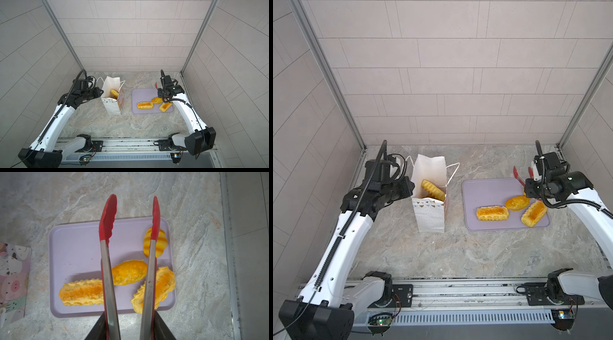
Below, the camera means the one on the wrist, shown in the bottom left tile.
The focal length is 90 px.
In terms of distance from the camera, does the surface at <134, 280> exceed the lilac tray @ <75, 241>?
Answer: No
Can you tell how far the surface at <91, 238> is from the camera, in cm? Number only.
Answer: 30.4
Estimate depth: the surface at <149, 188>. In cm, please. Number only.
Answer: 31.5
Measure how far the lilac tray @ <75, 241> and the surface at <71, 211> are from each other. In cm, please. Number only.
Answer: 9.9
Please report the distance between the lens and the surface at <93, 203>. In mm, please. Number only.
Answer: 315
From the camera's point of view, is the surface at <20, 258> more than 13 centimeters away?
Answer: Yes
